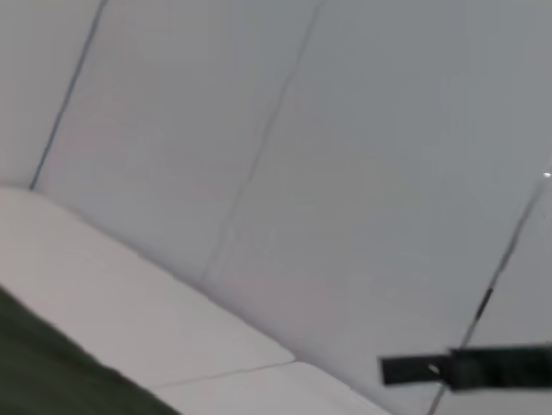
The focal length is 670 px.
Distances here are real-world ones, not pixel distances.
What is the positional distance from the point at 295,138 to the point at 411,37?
215 mm

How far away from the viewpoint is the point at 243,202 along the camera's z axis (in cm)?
103.1

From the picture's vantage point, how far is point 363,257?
933mm

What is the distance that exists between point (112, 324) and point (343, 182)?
1.246ft

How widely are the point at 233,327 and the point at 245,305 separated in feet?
0.239

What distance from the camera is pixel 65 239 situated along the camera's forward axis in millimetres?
1012

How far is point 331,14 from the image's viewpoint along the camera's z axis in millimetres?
987

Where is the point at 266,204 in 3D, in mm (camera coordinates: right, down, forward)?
(-14, -4, 1012)

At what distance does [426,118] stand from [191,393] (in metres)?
0.479

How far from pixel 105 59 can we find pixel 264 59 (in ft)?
1.012

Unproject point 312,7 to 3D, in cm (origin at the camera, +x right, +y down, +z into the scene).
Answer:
(5.3, -29.6, 100.1)

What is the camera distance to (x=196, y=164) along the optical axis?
107.4cm

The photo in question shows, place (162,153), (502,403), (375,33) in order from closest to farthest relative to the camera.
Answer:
(502,403)
(375,33)
(162,153)

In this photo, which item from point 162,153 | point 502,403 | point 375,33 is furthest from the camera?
point 162,153

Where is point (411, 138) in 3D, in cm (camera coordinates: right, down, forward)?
(18.4, -9.4, 91.7)

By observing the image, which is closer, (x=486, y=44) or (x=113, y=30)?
(x=486, y=44)

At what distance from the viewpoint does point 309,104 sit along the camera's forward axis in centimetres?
99.1

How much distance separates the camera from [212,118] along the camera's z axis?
3.500 feet

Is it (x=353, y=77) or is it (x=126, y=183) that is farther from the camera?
(x=126, y=183)

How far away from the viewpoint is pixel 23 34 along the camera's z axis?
1074mm

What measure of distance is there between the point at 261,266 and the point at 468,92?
0.382 meters

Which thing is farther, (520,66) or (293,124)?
(293,124)

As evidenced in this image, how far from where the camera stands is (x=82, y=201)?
1.174m
